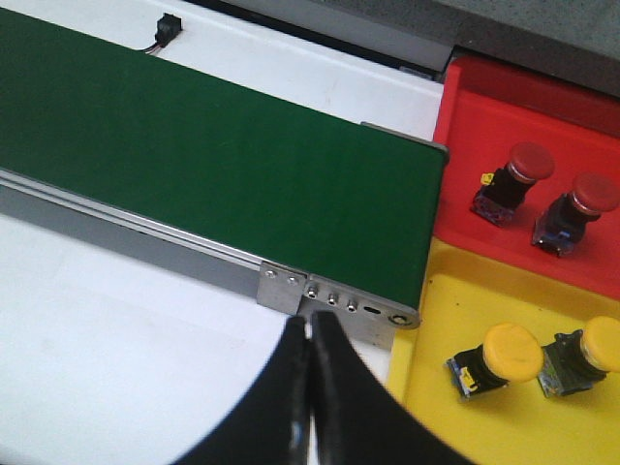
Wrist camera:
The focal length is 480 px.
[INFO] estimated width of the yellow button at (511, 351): 3.7cm
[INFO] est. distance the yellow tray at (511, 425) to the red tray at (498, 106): 34.0cm
